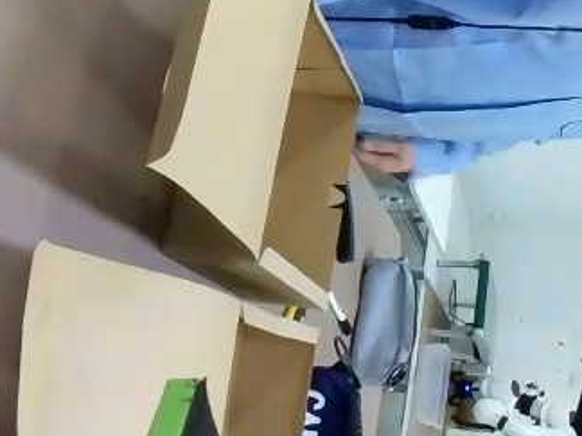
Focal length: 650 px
The surface at 137,79 and the surface at 94,422 sit about 259 millimetres from each other.
Seen from the camera, the surface at 216,191 lies at a depth of 390 millimetres.
Out of the surface at 414,384 and the surface at 264,404, closest to the camera is the surface at 264,404.
Weighing the surface at 0,85 against the surface at 137,79 for camera distance, the nearer is the surface at 0,85.
From the camera's viewpoint, the closer of the surface at 568,20 and the surface at 94,422 is the surface at 94,422.
